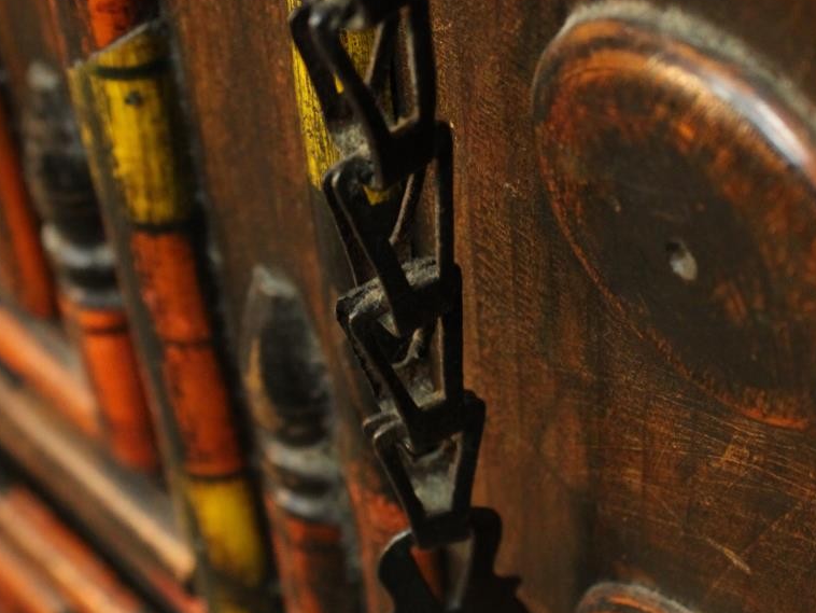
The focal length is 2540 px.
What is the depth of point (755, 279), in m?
0.322
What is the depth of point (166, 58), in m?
0.410
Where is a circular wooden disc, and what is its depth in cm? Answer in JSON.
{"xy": [725, 219], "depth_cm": 32.0}
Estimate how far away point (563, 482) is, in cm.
39.8
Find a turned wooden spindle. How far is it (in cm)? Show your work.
Position in the image: (84, 267)
Edge pixels: (32, 67), (139, 468)
Apparent size = √((139 - 32)² + (468 - 67)²) = 415 px
True size ≈ 8.0 cm
Depth = focal length × true size / apparent size = 2540 × 8.0 / 415 = 49.0 cm
